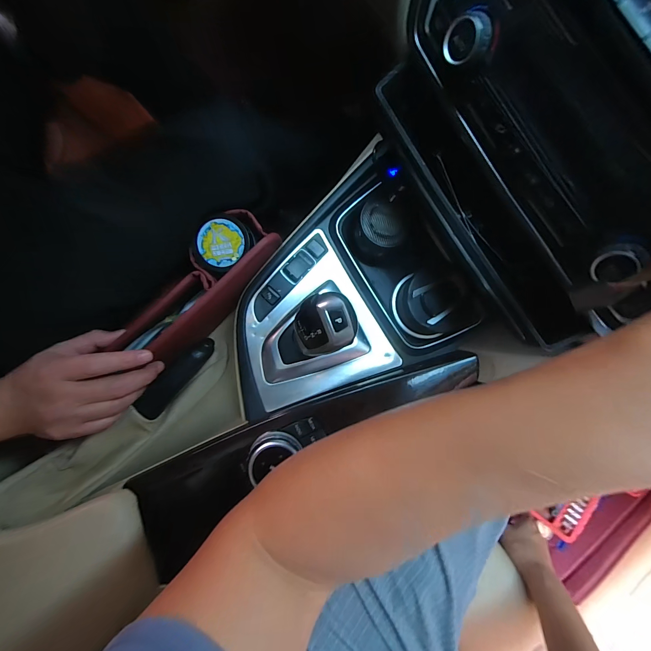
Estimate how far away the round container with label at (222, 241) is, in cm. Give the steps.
Opposite edges: (241, 220), (198, 266)
Actual size ≈ 6.9 cm
Size in the image = √((241 - 198)² + (266 - 220)²) = 63 px
Focal length ≈ 310 px
Distance from the camera = focal length × actual size / size in the image = 310 × 6.9 / 63 = 34.0 cm
